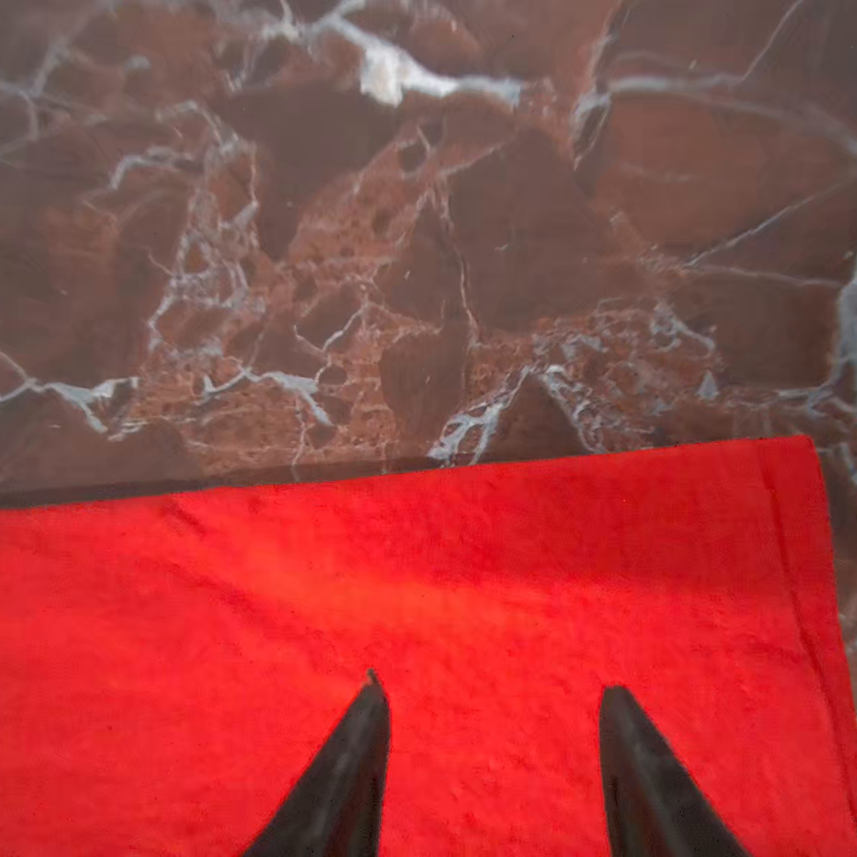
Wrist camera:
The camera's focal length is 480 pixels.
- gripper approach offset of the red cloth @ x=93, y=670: 0.056m
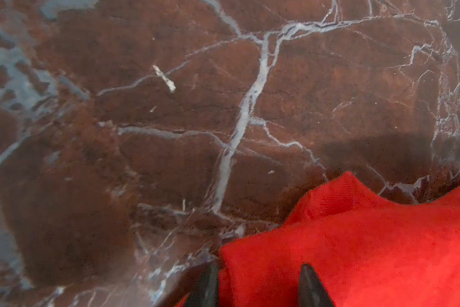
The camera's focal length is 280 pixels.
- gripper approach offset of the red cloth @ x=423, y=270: 0.024m
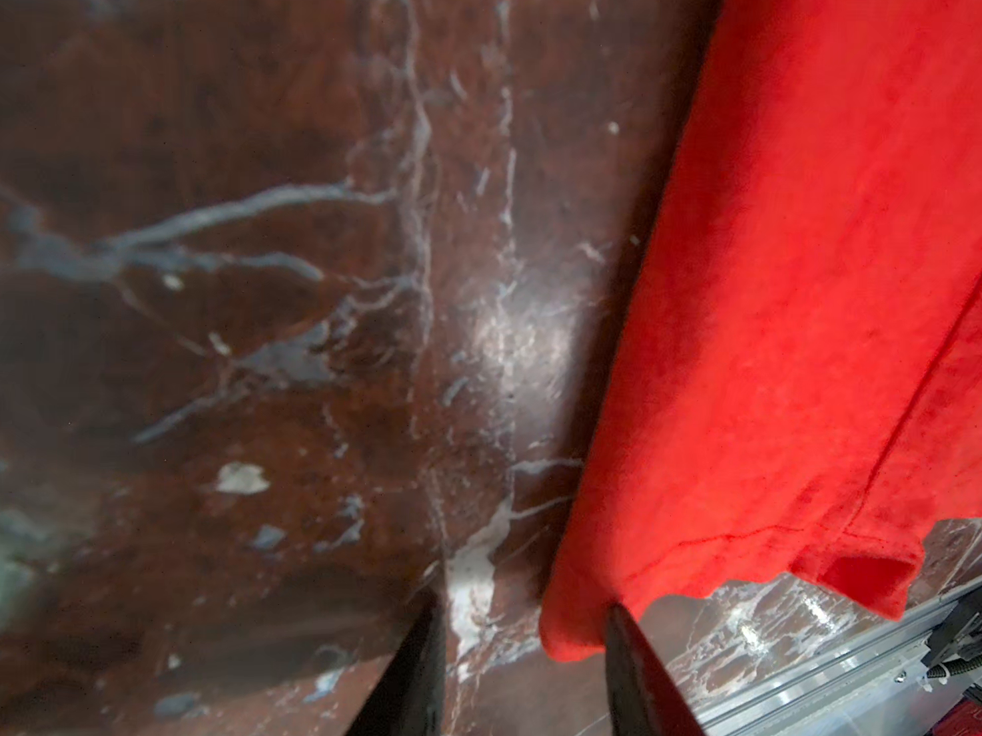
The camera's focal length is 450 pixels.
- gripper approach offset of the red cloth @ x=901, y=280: 0.026m
